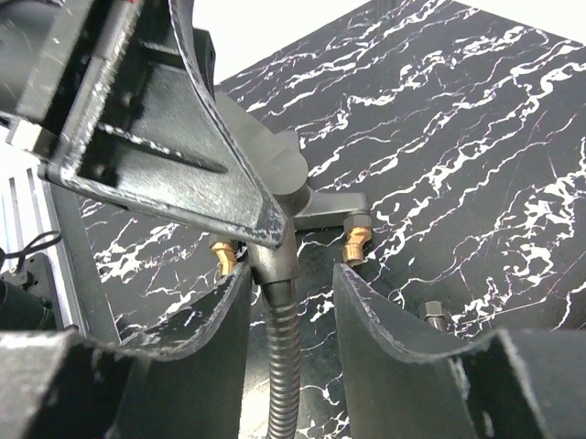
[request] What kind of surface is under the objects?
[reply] Black marble-patterned surface
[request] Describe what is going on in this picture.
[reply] Gripper fingers reach toward a grey branching fitting that has gold-coloured ends and a ribbed grey hose attached. It is seen over a black surface with white veins, and a small metal piece lies off to the right. Black cables and equipment are partly visible at the left.
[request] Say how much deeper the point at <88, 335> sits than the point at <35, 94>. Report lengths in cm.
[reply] 27
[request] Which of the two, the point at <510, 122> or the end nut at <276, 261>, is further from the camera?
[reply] point at <510, 122>
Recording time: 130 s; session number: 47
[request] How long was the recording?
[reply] 130 s
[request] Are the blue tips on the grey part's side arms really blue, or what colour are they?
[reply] Gold
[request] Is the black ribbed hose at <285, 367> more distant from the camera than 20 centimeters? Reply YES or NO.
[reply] NO.
